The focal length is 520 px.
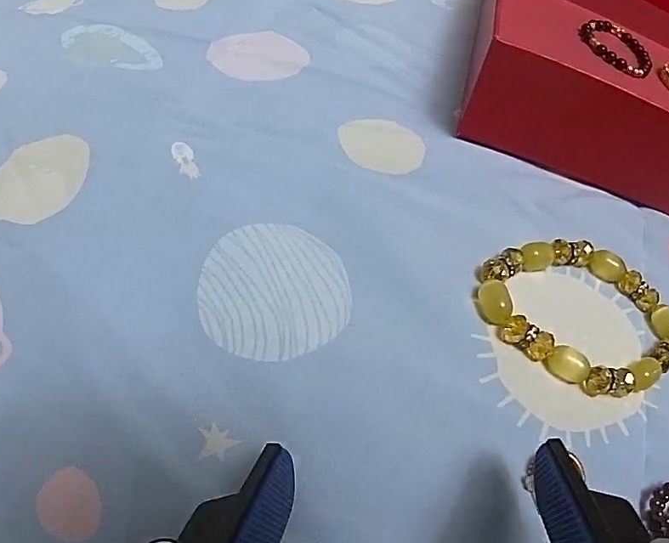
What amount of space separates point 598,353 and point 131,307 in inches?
5.80

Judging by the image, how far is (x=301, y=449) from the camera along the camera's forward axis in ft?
0.41

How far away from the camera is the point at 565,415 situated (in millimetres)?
140

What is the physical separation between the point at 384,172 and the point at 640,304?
4.22 inches

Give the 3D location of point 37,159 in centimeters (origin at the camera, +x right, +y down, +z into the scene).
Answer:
(-11.5, -4.4, 17.6)

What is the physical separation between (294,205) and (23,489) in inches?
4.79

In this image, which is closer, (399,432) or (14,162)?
(399,432)

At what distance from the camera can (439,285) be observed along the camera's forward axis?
16.3 centimetres

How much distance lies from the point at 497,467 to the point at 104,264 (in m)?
0.13

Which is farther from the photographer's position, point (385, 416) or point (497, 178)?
point (497, 178)

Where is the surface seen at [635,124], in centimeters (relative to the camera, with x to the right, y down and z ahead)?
(11.5, -6.0, 17.4)

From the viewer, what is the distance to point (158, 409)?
12.8 cm

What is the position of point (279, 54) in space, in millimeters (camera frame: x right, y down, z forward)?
(-28, -102, 231)

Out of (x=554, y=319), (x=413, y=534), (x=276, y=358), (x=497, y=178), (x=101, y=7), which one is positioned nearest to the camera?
(x=413, y=534)

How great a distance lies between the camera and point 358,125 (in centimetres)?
20.5

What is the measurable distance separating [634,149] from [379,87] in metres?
0.11

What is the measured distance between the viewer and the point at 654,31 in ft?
1.09

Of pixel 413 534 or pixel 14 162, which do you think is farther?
pixel 14 162

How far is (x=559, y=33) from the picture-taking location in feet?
0.98

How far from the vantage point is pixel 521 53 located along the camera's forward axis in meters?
0.17

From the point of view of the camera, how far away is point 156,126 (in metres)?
0.19

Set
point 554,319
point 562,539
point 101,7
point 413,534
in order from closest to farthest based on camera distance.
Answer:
point 562,539, point 413,534, point 554,319, point 101,7

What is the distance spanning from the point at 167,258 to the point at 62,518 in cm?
8.2
